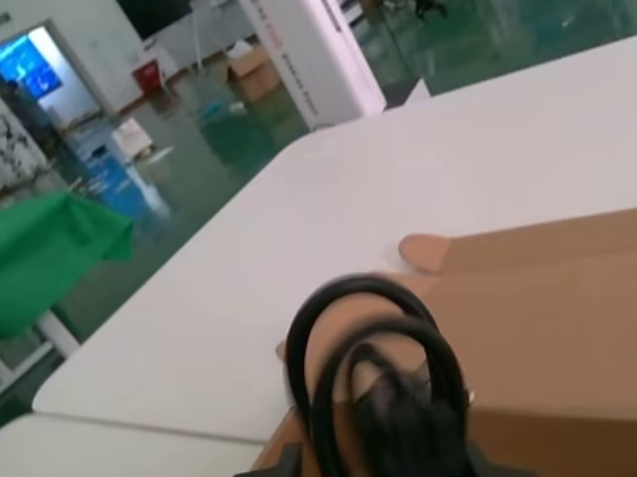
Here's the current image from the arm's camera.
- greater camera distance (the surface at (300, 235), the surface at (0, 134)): The surface at (0, 134).
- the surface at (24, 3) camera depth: 6.83 m.
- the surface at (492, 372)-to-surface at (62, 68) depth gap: 6.64 m.
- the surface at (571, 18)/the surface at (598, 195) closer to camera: The surface at (598, 195).
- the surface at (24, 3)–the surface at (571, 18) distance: 5.93 m.
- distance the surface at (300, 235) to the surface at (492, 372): 0.40 m.
